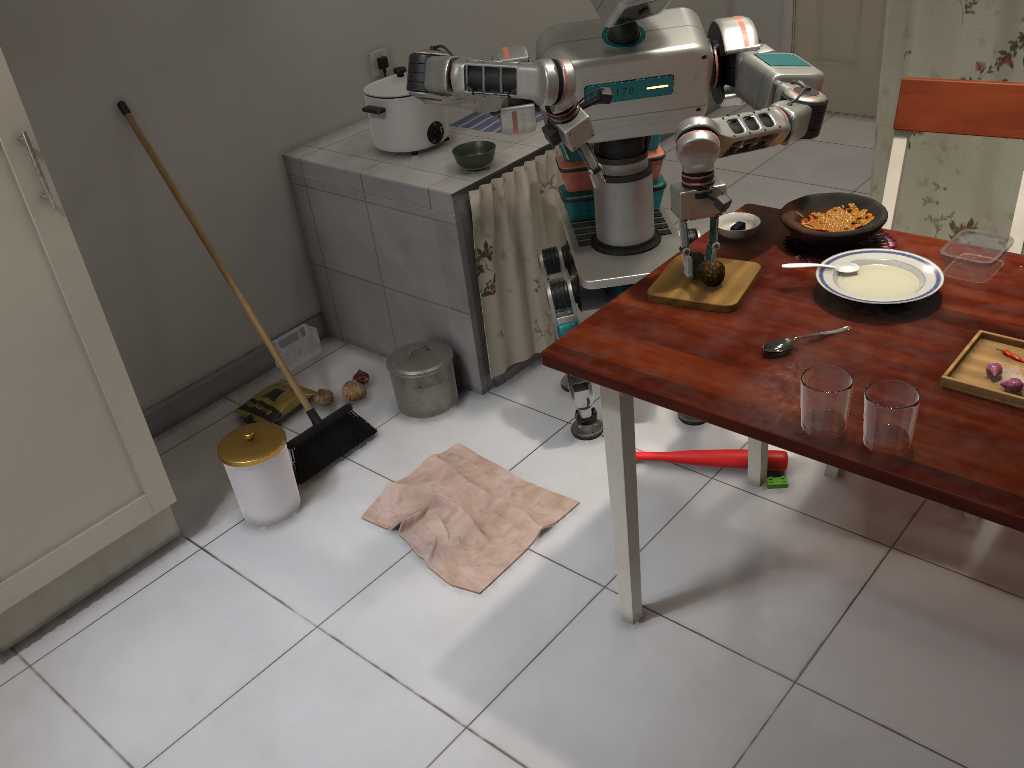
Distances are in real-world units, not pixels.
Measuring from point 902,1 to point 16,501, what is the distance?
294.8 cm

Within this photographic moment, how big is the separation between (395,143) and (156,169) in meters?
0.724

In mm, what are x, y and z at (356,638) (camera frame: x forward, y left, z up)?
(2311, 371, -608)

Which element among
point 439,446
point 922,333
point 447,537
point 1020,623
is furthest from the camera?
point 439,446

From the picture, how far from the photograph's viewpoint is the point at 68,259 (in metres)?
2.183

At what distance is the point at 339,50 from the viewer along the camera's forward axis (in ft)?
10.786

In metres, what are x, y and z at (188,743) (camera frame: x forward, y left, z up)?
(2.108, 0.705, -0.783)

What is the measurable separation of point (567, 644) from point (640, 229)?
3.615 feet

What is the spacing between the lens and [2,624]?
2383mm

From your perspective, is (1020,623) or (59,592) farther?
(59,592)

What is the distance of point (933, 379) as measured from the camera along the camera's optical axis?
5.395ft

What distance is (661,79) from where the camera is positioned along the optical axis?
2.275 m

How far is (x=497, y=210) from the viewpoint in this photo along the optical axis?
9.531 ft

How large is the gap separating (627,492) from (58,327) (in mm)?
1344

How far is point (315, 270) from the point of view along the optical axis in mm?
3439

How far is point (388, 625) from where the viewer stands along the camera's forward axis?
2.334 meters

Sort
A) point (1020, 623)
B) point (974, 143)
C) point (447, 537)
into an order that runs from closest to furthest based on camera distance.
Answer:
1. point (1020, 623)
2. point (447, 537)
3. point (974, 143)

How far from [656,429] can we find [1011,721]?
1229 mm

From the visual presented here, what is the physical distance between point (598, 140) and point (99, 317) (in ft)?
4.189

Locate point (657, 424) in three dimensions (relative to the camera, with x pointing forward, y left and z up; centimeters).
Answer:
(289.7, -43.6, -12.1)

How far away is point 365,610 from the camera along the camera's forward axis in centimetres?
238.5

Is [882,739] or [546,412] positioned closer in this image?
[882,739]

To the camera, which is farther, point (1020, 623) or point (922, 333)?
point (1020, 623)
